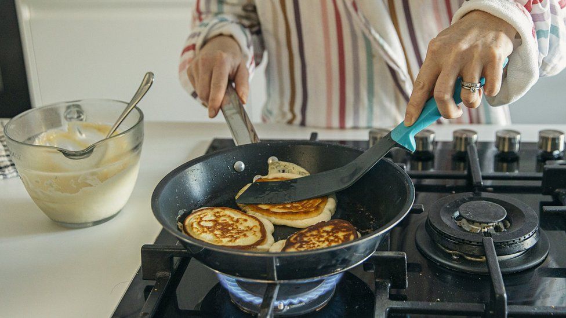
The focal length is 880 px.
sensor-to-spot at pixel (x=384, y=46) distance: 122 cm
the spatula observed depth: 95 cm
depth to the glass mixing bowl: 96 cm
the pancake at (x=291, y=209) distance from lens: 94 cm
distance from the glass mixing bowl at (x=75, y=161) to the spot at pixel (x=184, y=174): 12 cm
